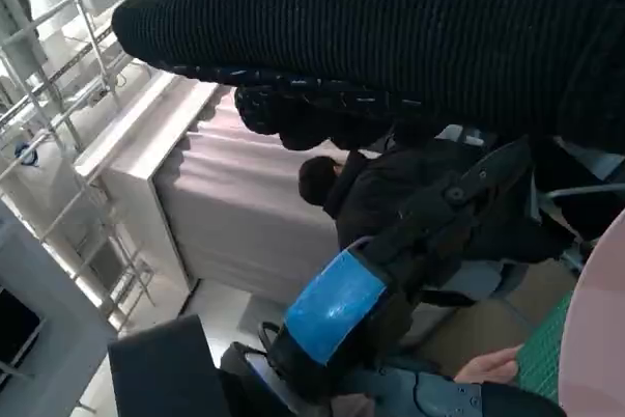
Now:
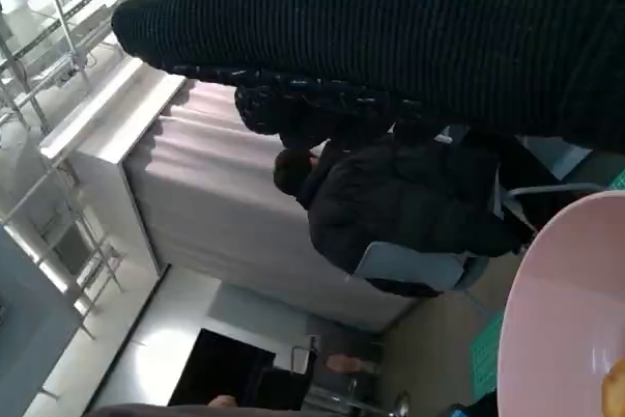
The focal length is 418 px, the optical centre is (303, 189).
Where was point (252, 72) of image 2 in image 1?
on the gripper
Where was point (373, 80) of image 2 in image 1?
on the gripper
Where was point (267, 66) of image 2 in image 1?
on the gripper
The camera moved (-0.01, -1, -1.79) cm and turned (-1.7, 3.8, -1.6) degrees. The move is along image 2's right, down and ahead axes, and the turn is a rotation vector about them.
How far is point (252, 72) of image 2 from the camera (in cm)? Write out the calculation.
In image 1: it moves with the camera, so can't triangulate
Depth: about 7.9 cm
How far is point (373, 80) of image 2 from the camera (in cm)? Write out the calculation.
In image 1: it moves with the camera, so can't triangulate
Depth: about 7.1 cm
